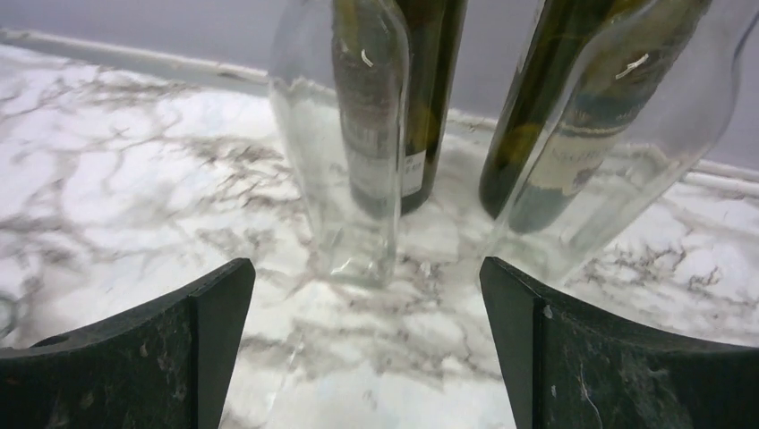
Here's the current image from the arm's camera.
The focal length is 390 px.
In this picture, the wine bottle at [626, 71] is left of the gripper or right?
Right, no doubt.
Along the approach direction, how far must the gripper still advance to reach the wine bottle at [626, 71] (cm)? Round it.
Roughly 8 centimeters ahead of the tips.
